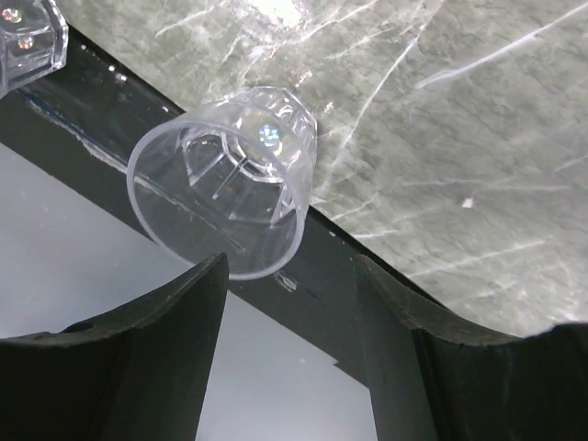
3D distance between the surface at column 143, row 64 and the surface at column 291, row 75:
10 cm
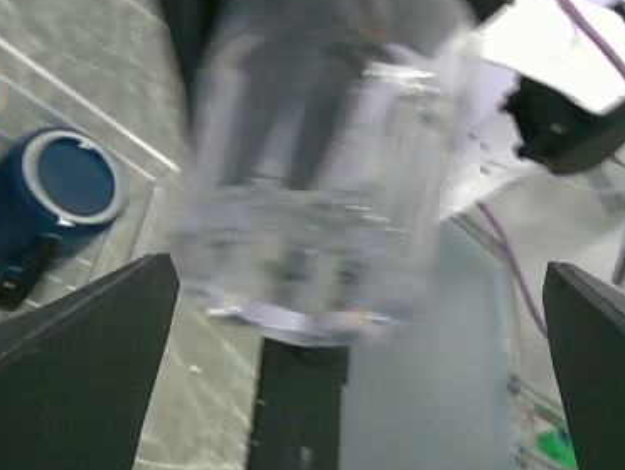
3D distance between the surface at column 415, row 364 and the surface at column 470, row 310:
22 cm
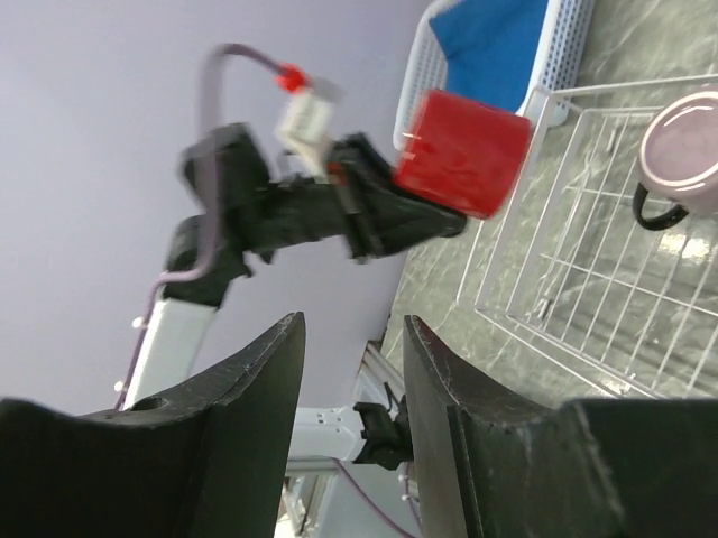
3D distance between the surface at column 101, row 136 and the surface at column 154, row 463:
78 cm
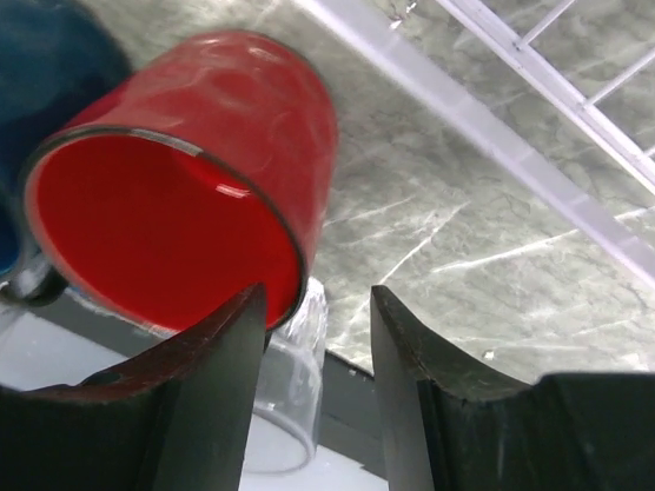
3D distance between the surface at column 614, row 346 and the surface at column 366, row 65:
22 cm
